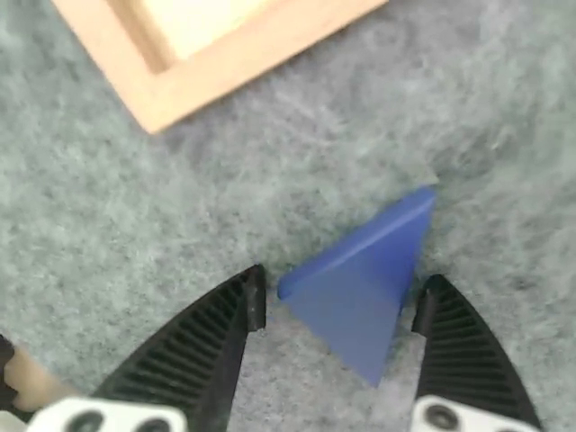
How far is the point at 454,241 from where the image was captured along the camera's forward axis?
0.110 m

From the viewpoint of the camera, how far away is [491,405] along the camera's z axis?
7.7 cm

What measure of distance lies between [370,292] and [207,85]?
0.213 ft

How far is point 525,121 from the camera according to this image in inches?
3.74

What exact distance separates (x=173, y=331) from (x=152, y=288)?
3.2 cm

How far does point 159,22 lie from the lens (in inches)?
3.42

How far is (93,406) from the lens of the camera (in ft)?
0.241

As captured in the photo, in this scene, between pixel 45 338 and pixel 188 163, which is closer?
pixel 188 163

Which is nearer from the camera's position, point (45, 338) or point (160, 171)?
point (160, 171)

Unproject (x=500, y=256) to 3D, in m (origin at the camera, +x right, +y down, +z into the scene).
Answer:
(0.059, 0.012, 0.111)

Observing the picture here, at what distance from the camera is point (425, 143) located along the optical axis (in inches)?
3.89

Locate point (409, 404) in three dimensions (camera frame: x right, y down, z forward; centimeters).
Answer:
(4.3, 6.5, 13.8)

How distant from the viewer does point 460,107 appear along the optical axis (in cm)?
9.5

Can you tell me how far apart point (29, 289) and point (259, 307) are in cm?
7.3

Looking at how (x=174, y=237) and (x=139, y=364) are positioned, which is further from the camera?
(x=174, y=237)

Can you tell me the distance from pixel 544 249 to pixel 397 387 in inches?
2.47

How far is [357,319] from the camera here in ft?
0.367

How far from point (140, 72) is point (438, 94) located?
0.215 feet

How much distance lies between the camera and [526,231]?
0.107 m

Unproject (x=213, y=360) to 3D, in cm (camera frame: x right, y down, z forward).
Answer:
(-1.5, 3.2, 8.9)

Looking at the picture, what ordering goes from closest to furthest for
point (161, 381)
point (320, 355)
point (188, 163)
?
point (161, 381), point (188, 163), point (320, 355)

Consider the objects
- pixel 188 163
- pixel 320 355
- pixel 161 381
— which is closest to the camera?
pixel 161 381
